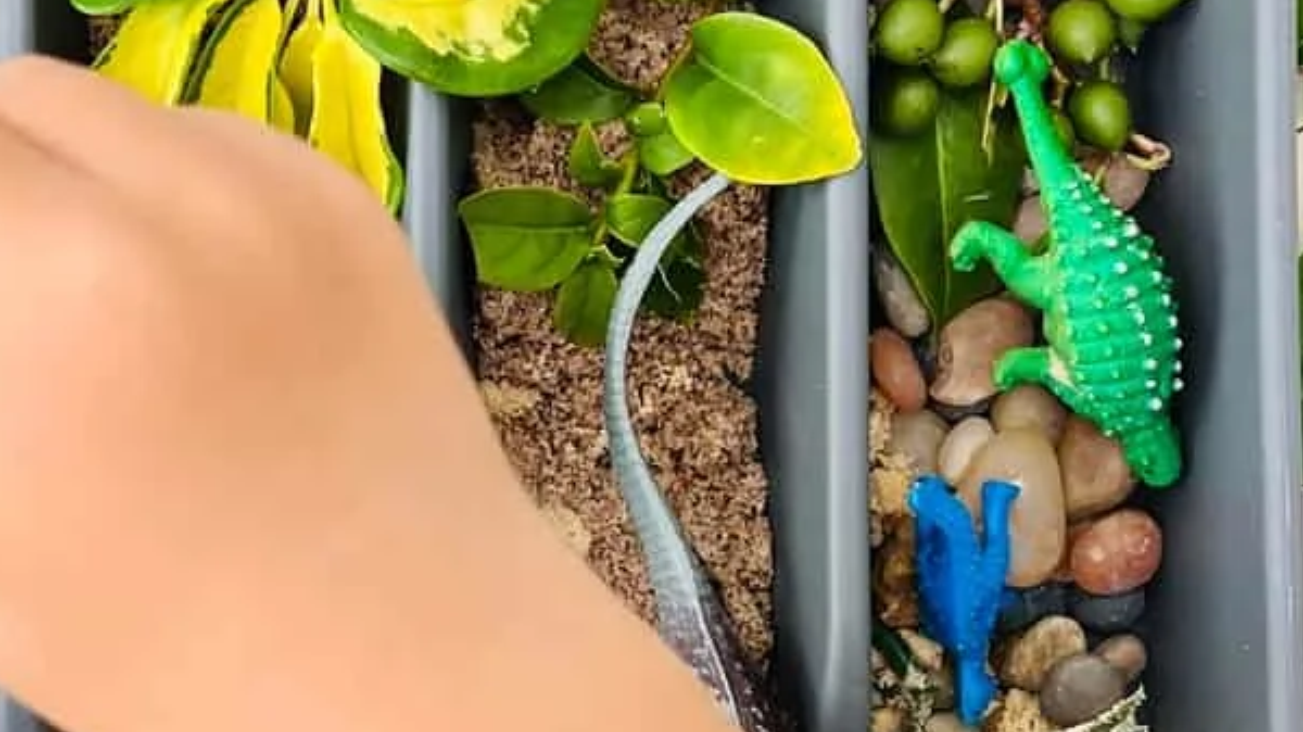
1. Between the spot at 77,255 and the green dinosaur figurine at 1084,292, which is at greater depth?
green dinosaur figurine at 1084,292
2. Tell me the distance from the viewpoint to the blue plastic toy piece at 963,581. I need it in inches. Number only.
21.3
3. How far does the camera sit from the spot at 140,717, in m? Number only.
0.377
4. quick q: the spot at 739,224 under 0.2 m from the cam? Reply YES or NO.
NO
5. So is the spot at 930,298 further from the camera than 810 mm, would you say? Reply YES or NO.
NO
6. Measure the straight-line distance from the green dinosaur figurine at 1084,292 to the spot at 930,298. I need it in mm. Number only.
30
